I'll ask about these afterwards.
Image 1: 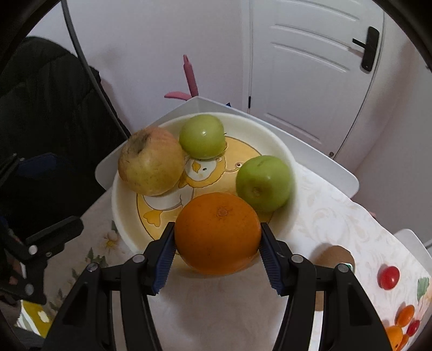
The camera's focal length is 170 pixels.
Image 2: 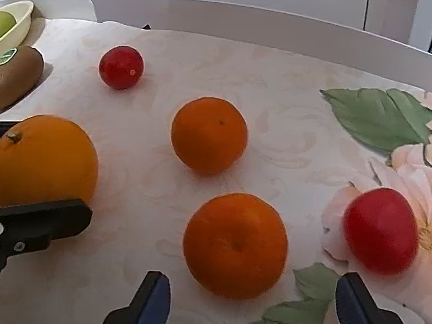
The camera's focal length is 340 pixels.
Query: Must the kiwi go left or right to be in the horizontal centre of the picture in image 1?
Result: Left.
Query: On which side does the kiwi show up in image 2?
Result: Left.
